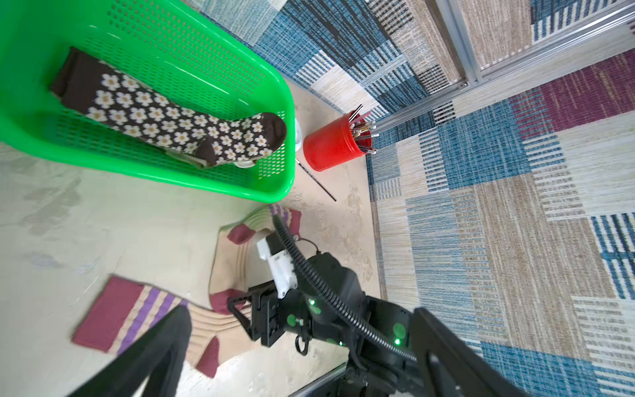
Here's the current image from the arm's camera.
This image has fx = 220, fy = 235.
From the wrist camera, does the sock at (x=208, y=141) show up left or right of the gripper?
Left.

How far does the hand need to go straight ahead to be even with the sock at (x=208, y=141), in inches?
11.6 in.

